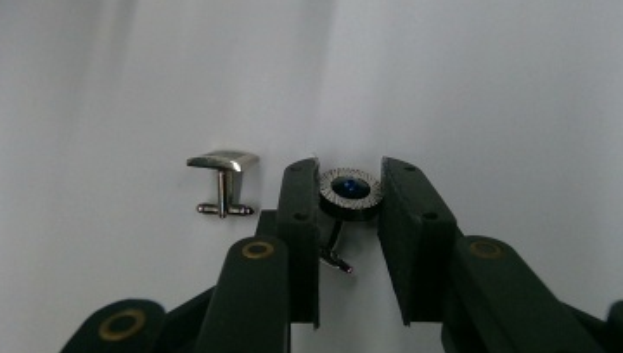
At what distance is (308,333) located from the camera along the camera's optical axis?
0.114 m

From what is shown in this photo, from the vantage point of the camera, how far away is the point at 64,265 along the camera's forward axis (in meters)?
0.125

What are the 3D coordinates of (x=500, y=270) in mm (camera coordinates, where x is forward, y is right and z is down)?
(65, 33, 16)

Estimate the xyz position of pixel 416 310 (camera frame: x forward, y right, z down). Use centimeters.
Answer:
(8.0, 2.2, 2.8)

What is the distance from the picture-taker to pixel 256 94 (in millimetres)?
121

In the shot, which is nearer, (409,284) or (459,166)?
(409,284)

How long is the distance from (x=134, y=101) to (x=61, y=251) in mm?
56

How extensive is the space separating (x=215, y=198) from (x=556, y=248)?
0.102 m

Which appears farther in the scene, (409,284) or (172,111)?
(172,111)

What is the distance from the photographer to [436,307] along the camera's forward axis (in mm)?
80

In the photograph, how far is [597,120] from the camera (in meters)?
0.107

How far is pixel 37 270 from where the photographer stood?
12.7cm

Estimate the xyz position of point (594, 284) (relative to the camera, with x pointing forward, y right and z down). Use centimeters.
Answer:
(10.5, 7.9, 3.0)

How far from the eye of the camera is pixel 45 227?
0.418ft

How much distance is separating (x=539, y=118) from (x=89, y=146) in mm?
144

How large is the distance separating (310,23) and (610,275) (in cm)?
11.5

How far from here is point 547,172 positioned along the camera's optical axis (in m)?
0.108

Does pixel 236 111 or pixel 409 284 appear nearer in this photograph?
pixel 409 284

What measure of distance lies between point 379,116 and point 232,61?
0.168 feet

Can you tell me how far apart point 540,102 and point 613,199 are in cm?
3.4

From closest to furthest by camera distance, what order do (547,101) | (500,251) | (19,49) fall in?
(500,251)
(547,101)
(19,49)

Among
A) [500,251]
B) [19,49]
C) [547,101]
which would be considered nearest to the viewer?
[500,251]

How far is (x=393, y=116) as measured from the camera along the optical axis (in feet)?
0.377
